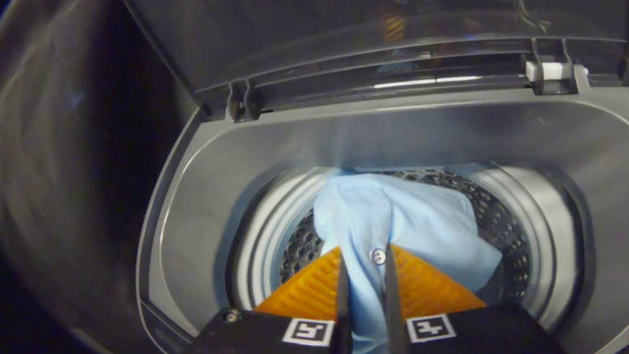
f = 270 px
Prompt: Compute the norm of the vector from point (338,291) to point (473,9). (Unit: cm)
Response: 17.0 cm

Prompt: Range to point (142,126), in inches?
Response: 10.1 in

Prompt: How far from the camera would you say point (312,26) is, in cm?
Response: 13.5 cm

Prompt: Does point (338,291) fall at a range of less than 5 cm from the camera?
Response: no

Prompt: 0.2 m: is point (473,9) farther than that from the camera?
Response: no

